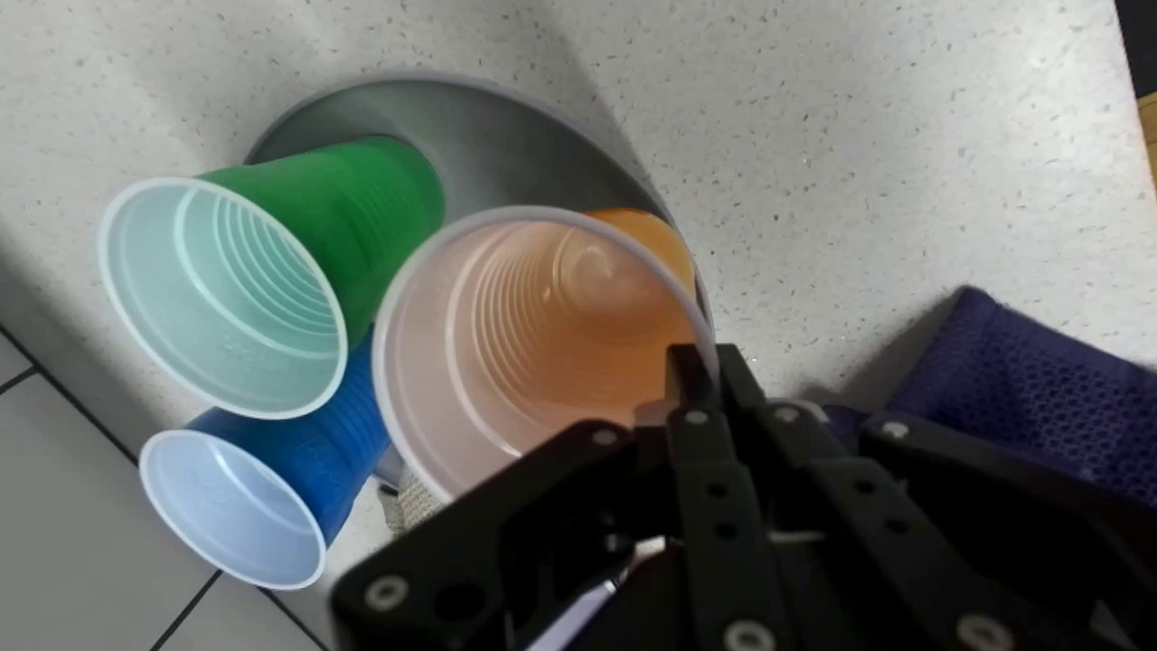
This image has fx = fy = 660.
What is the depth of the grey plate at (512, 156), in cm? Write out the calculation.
Actual size ≈ 17.1 cm
Opposite edges: (301, 103), (667, 212)
Size in pixels = √((667 − 301)² + (212 − 103)²) = 382 px
Depth = focal length × actual size ÷ size in pixels = 660 × 17.1 ÷ 382 = 29.5 cm
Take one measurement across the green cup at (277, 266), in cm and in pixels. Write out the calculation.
Actual size ≈ 8.8 cm
Opposite edges: (258, 165), (306, 412)
Size in pixels = √((306 − 258)² + (412 − 165)²) = 252 px
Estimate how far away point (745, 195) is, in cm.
28.4
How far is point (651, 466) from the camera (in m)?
0.12
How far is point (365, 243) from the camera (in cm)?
23.9
